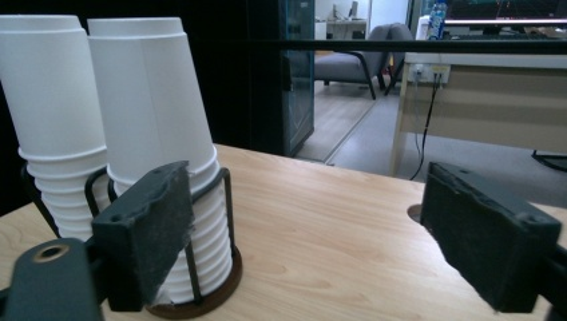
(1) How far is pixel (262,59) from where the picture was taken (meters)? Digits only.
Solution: 1.45
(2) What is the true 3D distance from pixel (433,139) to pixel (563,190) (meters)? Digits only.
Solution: 0.82
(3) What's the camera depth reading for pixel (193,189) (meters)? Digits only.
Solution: 0.23
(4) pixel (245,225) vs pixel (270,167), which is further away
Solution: pixel (270,167)
